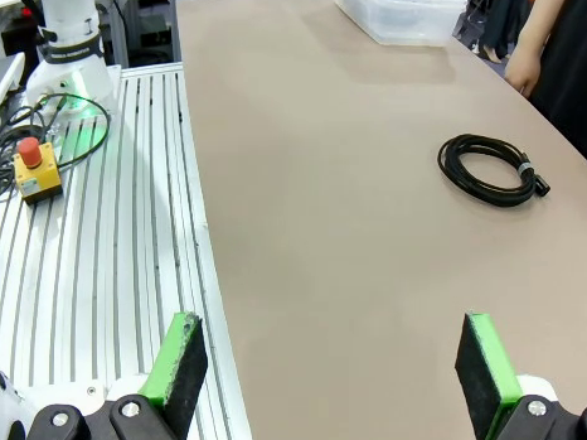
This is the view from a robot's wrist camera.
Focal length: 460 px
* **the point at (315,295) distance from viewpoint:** 42.2 cm
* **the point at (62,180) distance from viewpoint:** 74.4 cm
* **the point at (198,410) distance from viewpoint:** 47.5 cm
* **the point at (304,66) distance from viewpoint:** 75.9 cm
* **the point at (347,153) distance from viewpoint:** 58.4 cm
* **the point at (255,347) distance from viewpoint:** 37.9 cm
